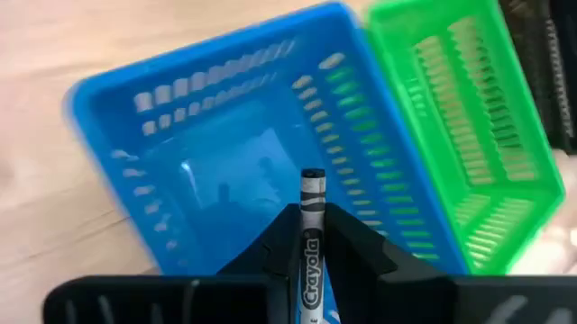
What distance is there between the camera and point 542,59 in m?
0.21

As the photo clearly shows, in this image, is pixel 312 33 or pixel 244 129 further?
pixel 244 129

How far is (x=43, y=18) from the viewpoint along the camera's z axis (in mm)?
122

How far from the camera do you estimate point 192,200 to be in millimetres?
139

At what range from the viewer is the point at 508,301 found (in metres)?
0.04

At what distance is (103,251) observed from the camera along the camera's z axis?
12.4 cm

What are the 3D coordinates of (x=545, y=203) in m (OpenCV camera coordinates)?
(0.169, 0.026, 0.189)

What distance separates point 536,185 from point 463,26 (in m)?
0.12

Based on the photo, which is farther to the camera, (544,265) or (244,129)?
(544,265)

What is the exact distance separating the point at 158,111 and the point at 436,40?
0.640 feet

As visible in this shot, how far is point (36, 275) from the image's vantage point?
0.11m

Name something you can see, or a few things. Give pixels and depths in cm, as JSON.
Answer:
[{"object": "silver-grey crayon", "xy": [310, 235], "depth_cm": 9.3}, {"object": "green basket", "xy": [460, 134], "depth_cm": 22.1}]

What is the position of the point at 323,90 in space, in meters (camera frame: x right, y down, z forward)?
(0.019, -0.039, 0.153)

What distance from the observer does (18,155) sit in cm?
11.4

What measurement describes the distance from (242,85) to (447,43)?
0.516 feet

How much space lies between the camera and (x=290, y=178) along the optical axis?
163 millimetres

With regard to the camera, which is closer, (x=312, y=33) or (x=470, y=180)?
(x=312, y=33)

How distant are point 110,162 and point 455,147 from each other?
9.16 inches
